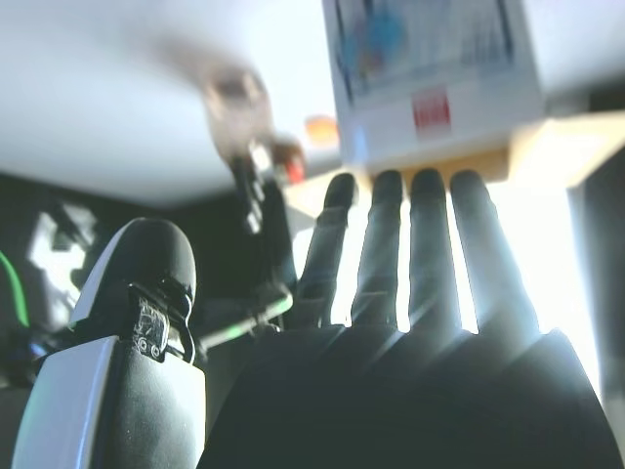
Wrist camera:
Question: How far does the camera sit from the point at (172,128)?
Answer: About 0.43 m.

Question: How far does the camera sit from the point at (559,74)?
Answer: About 0.42 m.

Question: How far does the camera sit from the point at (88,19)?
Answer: About 0.24 m.

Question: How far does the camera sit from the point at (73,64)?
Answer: About 0.28 m.

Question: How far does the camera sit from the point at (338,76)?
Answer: About 0.25 m.

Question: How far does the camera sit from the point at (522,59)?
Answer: About 0.21 m.

